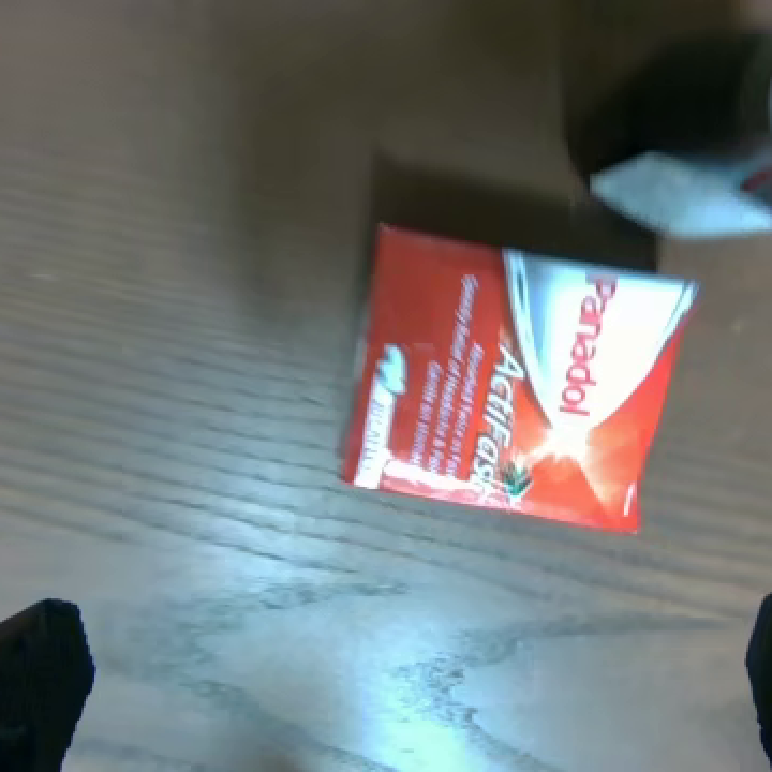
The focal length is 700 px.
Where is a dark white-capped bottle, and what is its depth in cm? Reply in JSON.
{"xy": [762, 119], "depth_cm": 12.1}
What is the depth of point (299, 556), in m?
0.223
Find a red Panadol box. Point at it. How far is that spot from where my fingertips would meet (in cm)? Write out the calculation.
Where the fingertips would meet: pixel (394, 633), depth ≈ 9.5 cm
Red Panadol box: pixel (517, 354), depth ≈ 18.1 cm
Ahead = object depth − fingertip depth = 18.1 − 9.5 = 8.6 cm
Right of the fingertips ≈ 3.1 cm
Down from the fingertips ≈ -4.2 cm
Straight-line distance = √(ahead² + right² + down²) = √(8.6² + 3.1² + (-4.2)²) = 10.1 cm
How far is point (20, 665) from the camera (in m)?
0.084
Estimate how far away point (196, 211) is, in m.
0.202
